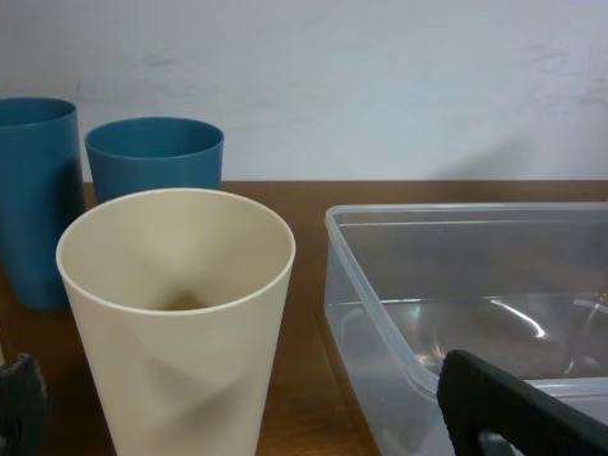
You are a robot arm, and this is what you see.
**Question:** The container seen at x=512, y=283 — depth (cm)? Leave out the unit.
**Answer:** 39.1

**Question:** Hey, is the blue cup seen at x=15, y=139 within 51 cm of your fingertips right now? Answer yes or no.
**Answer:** yes

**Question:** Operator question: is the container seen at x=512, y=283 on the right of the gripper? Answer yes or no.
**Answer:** yes

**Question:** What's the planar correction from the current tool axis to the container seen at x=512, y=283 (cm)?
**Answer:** right: 25.4; down: 14.7

